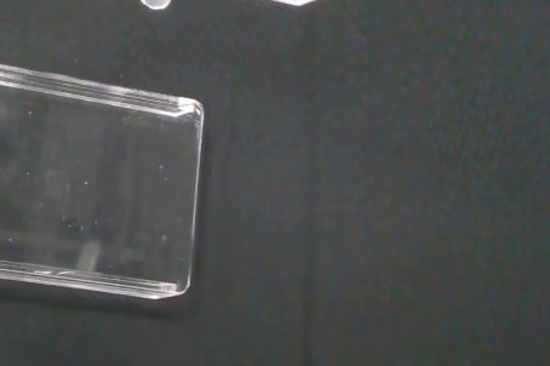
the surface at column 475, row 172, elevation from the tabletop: 0.00m
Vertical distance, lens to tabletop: 0.29m
